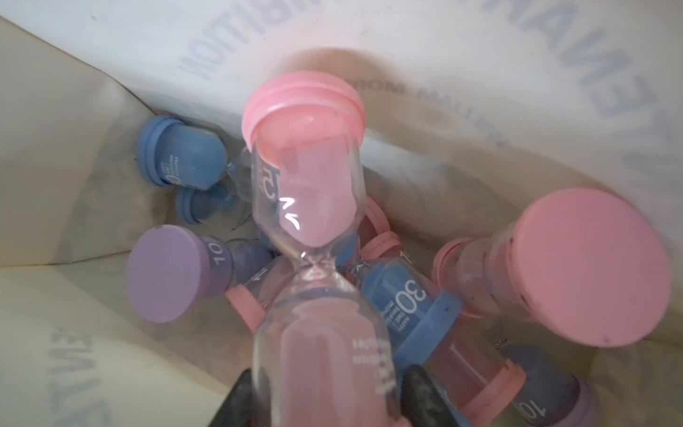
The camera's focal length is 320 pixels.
**Question:** I wonder if the spot at <579, 66> is further away from the camera than the spot at <201, 268>. True or false?
**Answer:** False

**Question:** I wonder if the spot at <494, 355> is further away from the camera than the spot at <468, 29>. True or false?
**Answer:** True

**Question:** I wonder if the spot at <406, 380> is further away from the camera than the spot at <473, 411>. True or false?
**Answer:** False

